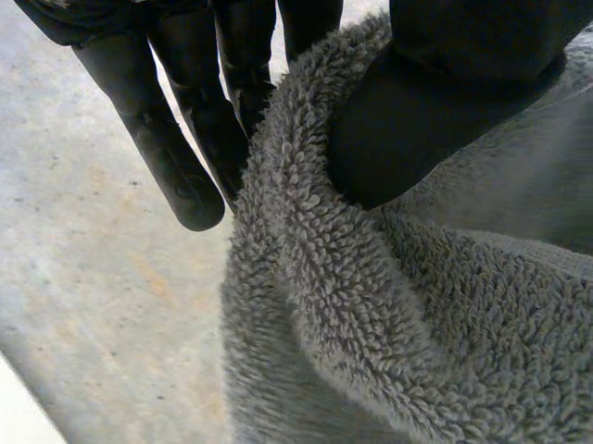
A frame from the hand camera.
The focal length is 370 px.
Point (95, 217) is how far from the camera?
22in
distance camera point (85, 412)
20in
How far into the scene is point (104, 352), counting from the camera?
21in
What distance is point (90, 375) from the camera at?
20in
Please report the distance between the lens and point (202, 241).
22in
